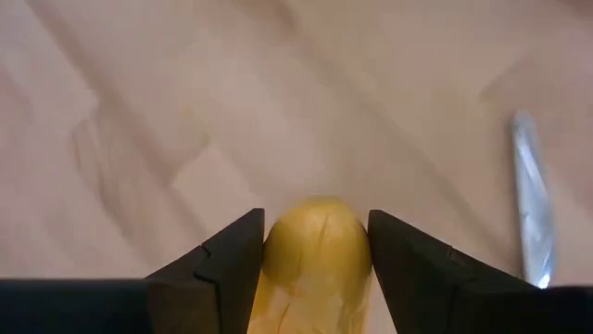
1. How far away does the point at (362, 243) sit from the point where this was shot?
10.1 centimetres
2. Give me the direct distance from the point at (20, 255) to the point at (94, 192).
7.9 centimetres
3. I'd like the distance from the camera to the point at (494, 21).
17.3 centimetres
